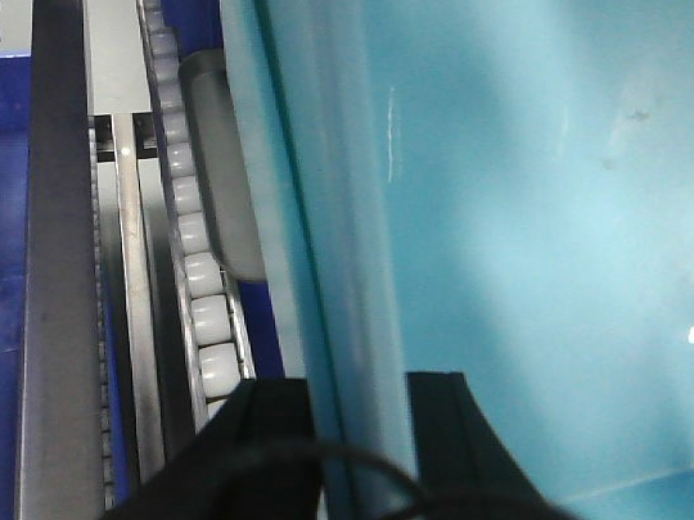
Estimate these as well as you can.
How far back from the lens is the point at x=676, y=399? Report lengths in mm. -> Around 209 millimeters.
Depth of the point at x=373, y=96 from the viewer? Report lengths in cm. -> Around 19.9 centimeters.
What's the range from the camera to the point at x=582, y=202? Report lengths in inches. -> Around 8.1 inches.
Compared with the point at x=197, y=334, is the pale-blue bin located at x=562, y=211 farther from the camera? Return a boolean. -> False
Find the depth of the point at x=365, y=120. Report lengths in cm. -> Around 7.5 centimeters.
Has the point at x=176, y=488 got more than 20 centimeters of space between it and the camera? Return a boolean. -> False
